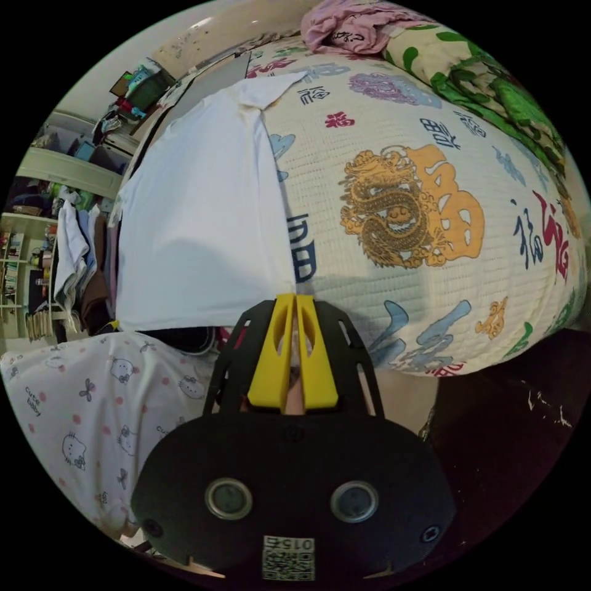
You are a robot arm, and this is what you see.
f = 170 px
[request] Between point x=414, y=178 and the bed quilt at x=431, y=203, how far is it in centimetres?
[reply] 5.0
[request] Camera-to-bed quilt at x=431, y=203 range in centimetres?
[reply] 19.2
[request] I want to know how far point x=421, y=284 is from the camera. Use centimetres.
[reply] 21.3
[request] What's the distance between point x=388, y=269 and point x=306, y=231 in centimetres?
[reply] 13.8
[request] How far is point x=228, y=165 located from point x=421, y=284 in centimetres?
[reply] 42.7
